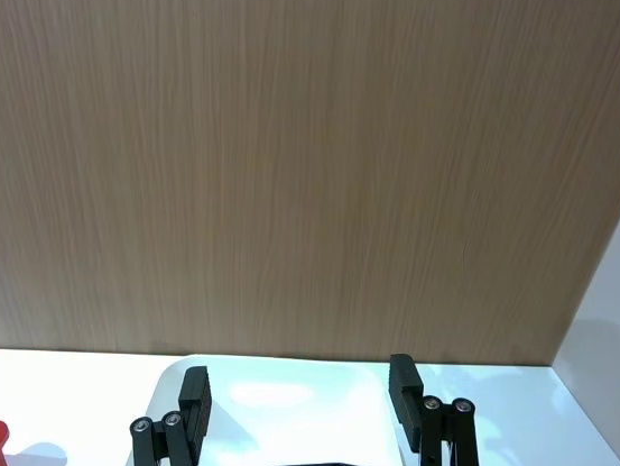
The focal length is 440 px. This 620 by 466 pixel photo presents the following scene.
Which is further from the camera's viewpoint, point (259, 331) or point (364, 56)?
point (259, 331)

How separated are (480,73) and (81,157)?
0.387 metres

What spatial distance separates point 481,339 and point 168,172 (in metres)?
0.425

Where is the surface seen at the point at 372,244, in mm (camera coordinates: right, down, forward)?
(68, 12, 487)

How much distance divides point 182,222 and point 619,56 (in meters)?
0.441

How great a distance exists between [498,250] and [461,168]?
4.44 inches

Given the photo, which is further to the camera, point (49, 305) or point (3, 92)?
point (49, 305)

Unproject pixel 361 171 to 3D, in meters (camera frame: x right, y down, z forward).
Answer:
(0.051, -0.062, 0.446)

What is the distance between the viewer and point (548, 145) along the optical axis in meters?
0.442

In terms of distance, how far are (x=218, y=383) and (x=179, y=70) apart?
11.32 inches

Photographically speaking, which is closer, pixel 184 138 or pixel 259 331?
pixel 184 138

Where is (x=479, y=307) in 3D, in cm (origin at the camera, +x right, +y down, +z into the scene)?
(20.2, 8.9, 53.7)

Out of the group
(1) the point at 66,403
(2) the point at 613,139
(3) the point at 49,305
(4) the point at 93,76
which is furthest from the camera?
(3) the point at 49,305

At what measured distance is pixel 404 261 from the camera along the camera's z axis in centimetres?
50.0

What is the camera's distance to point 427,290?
0.521 m

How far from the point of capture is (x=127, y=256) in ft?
1.577

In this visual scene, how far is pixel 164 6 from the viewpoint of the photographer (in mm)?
366

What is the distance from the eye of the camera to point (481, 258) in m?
0.503

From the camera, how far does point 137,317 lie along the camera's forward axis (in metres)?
0.521

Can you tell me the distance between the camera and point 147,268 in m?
0.489

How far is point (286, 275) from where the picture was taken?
50.2 cm

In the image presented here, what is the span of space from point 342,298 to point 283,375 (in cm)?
14.5

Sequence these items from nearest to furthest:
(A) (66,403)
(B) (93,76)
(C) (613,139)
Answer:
(B) (93,76)
(C) (613,139)
(A) (66,403)
